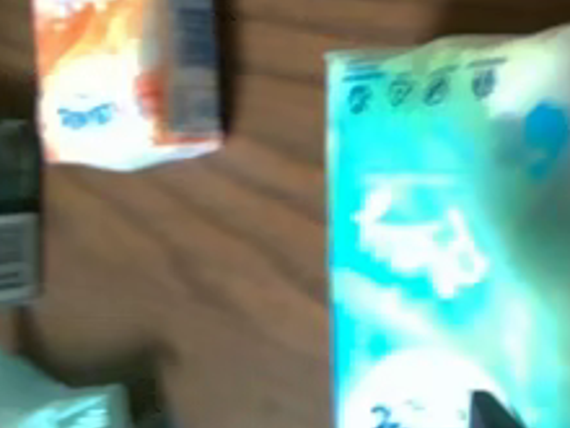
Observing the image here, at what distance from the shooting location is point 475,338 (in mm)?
121

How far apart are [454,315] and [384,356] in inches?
0.66

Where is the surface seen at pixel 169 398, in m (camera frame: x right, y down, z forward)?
(-0.032, 0.052, 0.242)

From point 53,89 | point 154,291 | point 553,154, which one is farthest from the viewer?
point 154,291

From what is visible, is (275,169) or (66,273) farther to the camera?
(66,273)

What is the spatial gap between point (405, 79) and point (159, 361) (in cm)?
14.3

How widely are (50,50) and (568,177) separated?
0.152 m

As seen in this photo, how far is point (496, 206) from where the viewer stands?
0.380 feet

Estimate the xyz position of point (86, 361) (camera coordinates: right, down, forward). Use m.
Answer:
(-0.065, 0.048, 0.279)

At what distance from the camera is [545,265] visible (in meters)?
0.112

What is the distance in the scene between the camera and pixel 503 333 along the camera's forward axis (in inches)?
4.62

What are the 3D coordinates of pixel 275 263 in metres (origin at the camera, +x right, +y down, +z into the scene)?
(-0.002, 0.011, 0.201)

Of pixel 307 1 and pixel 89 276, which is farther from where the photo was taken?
pixel 89 276

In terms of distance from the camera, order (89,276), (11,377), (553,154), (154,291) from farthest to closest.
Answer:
(11,377), (89,276), (154,291), (553,154)

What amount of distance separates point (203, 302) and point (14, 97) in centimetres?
13.2

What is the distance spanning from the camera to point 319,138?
0.186m

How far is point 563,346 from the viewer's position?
112mm

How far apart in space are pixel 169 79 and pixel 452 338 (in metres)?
0.102

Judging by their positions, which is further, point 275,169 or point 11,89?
point 11,89

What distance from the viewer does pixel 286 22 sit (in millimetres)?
191

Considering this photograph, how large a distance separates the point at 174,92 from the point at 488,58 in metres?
0.098

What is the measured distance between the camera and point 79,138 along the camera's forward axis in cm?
21.5

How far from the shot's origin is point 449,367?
125 millimetres
